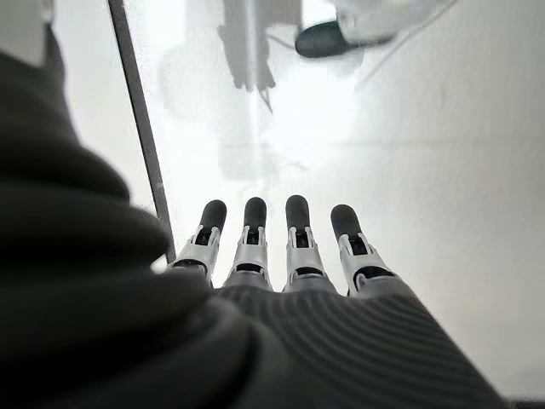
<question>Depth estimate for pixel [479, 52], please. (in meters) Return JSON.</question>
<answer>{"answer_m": 0.336}</answer>
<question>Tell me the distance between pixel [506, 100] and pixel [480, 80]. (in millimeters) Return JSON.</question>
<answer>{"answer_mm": 50}</answer>
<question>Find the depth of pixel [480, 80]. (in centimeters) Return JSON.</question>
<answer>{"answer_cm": 35.2}</answer>
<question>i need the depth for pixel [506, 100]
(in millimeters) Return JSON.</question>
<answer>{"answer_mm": 354}</answer>
